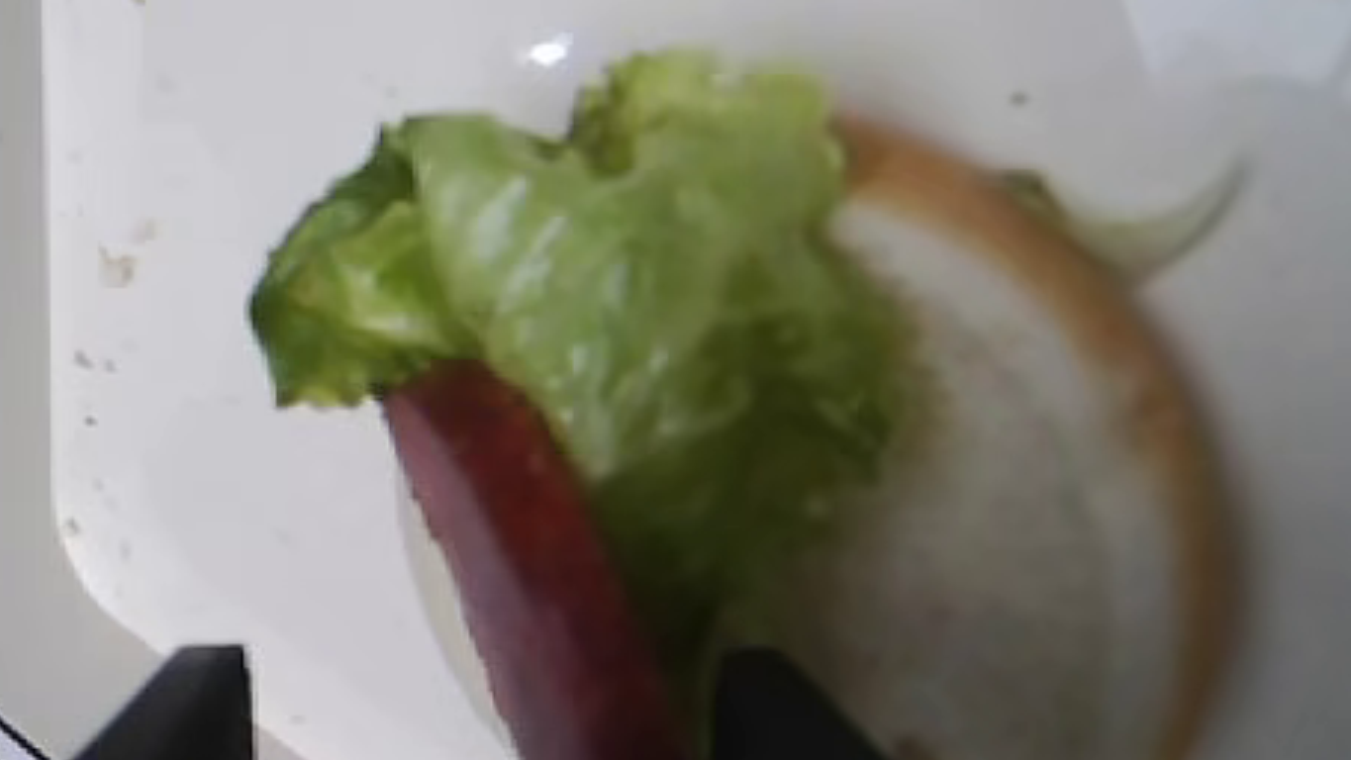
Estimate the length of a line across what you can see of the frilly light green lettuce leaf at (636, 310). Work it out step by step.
True size: about 5.1 cm
Edges: (395, 126), (863, 482)
Apparent size = sqrt((863 - 395)^2 + (482 - 126)^2) = 588 px
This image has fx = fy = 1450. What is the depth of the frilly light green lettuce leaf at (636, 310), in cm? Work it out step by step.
Depth = focal length * true size / apparent size = 1450 * 5.1 / 588 = 12.6 cm
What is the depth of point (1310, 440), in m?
0.125
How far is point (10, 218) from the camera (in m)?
0.235
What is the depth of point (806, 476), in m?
0.125
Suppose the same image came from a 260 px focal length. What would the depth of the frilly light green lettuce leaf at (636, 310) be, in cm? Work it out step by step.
Depth = focal length * true size / apparent size = 260 * 5.1 / 588 = 2.3 cm
